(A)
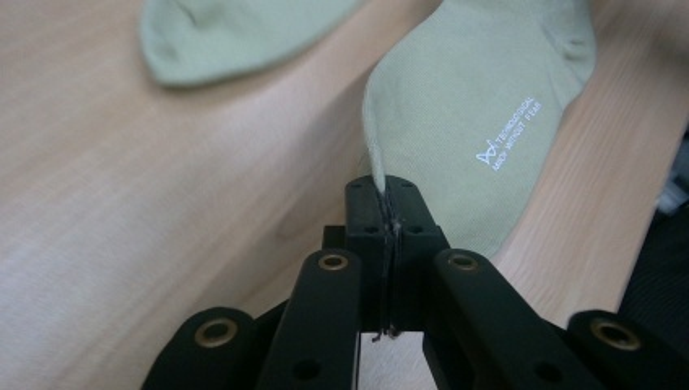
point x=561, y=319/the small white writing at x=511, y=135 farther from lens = point x=561, y=319
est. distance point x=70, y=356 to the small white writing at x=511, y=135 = 6.1 inches
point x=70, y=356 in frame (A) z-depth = 4.0 inches
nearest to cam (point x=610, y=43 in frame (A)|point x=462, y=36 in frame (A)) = point x=462, y=36 in frame (A)
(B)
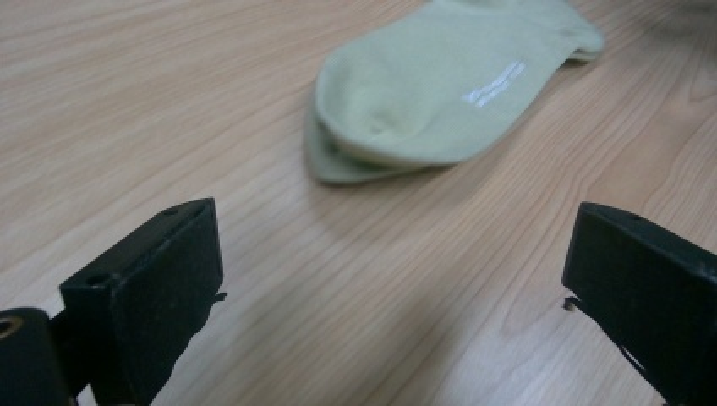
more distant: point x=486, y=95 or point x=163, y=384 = point x=486, y=95
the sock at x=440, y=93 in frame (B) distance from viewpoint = 6.4 inches
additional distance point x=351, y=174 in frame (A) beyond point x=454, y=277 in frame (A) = 3.1 inches
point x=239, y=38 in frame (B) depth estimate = 6.8 inches
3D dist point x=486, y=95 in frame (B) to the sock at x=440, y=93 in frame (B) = 0.8 inches
